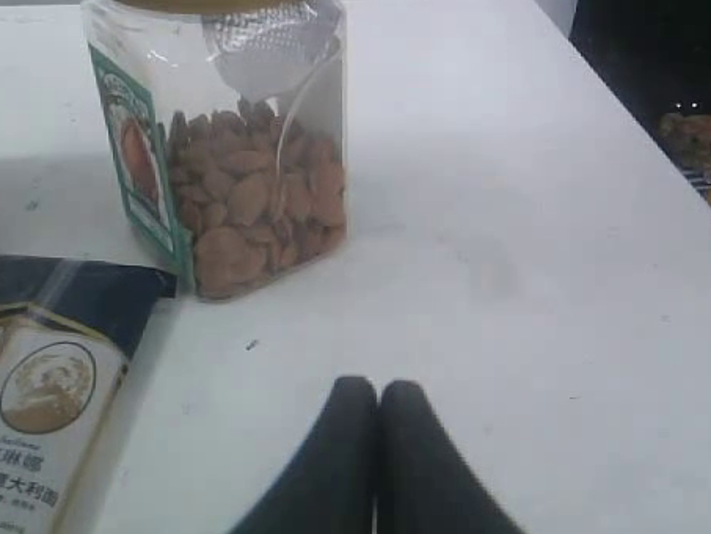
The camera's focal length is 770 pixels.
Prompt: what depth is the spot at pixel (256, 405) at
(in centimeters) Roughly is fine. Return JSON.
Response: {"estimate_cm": 33}

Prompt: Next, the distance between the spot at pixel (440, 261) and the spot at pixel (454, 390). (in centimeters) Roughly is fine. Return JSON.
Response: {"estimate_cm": 9}

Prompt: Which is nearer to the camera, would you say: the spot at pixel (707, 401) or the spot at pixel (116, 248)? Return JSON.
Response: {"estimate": "spot at pixel (707, 401)"}

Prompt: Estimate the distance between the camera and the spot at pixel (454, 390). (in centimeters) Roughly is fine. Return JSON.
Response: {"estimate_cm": 33}

